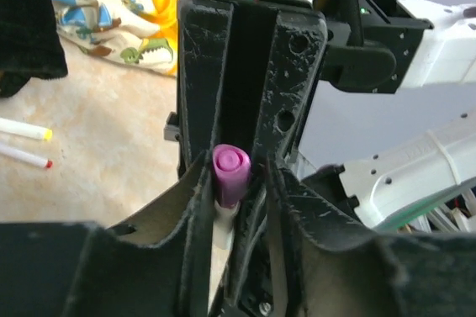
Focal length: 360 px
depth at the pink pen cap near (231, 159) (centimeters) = 13
